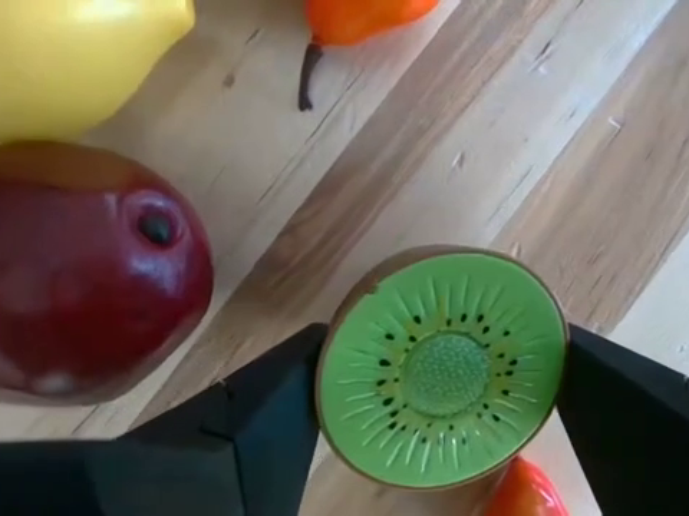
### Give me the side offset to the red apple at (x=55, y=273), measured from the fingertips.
Left 6.2 centimetres

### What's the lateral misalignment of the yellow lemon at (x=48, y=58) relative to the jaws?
Left 6.5 centimetres

